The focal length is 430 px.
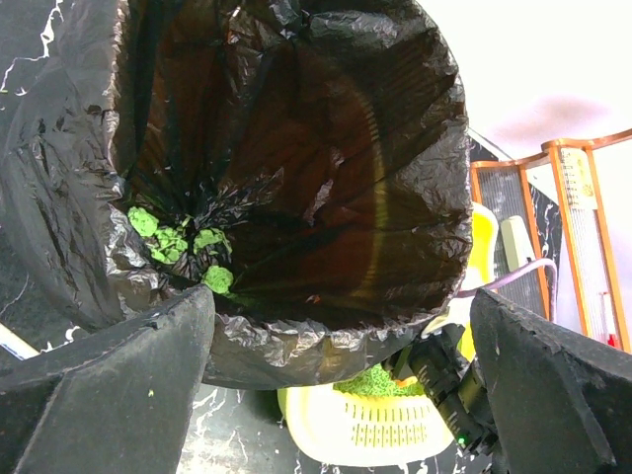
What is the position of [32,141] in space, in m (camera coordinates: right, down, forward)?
(-0.130, -0.044, 0.205)

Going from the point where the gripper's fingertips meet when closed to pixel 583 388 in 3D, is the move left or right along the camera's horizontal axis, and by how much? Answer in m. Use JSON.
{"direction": "right", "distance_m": 0.040}

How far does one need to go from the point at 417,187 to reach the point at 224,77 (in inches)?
7.08

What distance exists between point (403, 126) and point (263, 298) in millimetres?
214

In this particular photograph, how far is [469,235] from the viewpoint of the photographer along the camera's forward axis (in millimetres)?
306

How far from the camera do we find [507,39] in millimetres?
628

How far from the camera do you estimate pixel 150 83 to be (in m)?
0.308

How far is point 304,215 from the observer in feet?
1.492

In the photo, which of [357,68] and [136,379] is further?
[357,68]

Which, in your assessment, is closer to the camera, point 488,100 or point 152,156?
point 152,156

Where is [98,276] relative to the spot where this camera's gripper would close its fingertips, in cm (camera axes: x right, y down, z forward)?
(-10.2, -0.2, 4.0)

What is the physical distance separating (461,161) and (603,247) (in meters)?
0.575

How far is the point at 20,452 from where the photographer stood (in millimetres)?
64

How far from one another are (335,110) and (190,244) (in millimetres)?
214

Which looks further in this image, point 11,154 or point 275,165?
point 275,165

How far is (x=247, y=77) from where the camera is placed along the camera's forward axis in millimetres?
347

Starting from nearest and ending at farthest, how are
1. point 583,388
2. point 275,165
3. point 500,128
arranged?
1. point 583,388
2. point 275,165
3. point 500,128

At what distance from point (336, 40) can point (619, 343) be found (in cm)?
71.6

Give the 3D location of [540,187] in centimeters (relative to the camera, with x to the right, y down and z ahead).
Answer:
(50.3, -11.2, 91.8)

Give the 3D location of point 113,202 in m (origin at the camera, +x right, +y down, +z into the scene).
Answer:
(-0.084, -0.014, 0.185)

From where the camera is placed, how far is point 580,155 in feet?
2.312

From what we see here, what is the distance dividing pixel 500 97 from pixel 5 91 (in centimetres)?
70.5

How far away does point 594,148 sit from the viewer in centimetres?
71.8

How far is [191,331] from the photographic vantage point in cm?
12.9

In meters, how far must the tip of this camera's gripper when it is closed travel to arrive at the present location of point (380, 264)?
0.215

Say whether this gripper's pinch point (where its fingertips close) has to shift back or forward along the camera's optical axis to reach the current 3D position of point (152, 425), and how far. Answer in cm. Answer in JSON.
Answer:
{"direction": "back", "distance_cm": 4.4}

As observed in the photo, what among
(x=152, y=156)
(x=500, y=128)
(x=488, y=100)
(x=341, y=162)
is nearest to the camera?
(x=152, y=156)
